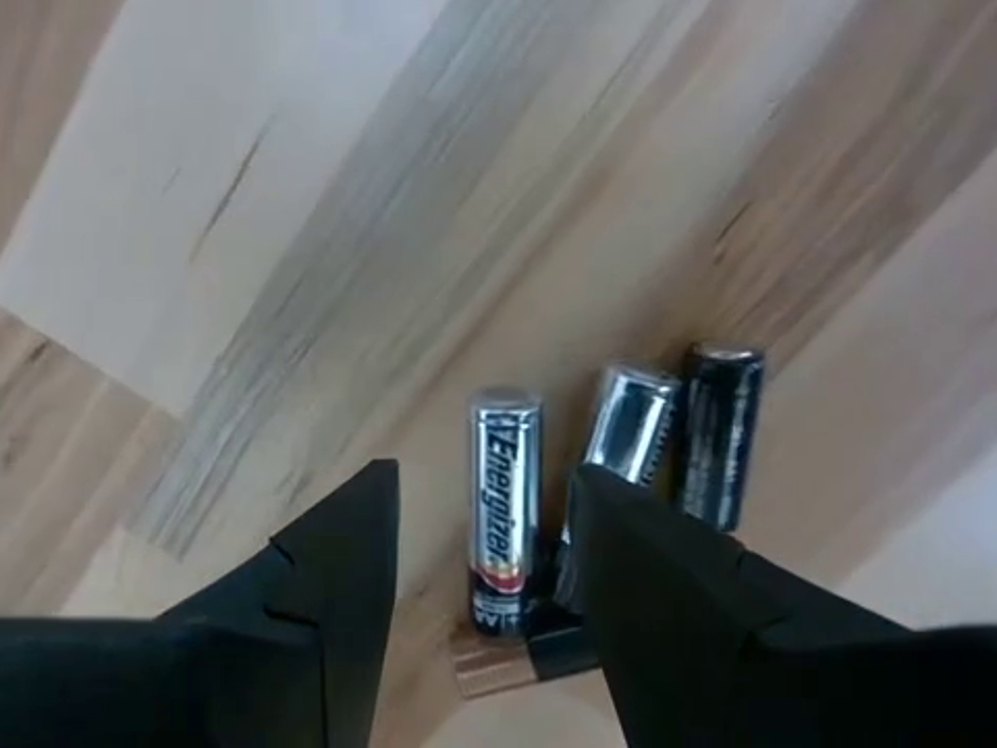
Prompt: would the silvery battery near (505, 406) be more than 3 centimeters across
(yes/no)
Response: No

Prompt: For this image, determine the depth of the dark cylindrical battery near (721, 366). Measure in cm.
Response: 11.9

Prompt: Could you estimate how far the silvery battery near (505, 406) is from the camera? Measure in cm.
Response: 12.8

